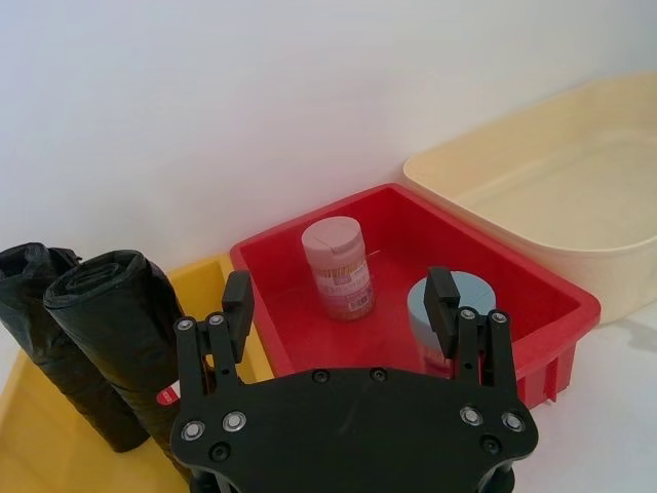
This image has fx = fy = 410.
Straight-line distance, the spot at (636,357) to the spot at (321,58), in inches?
~13.9 inches
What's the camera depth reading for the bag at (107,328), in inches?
~7.4 inches
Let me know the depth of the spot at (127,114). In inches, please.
~12.5 inches
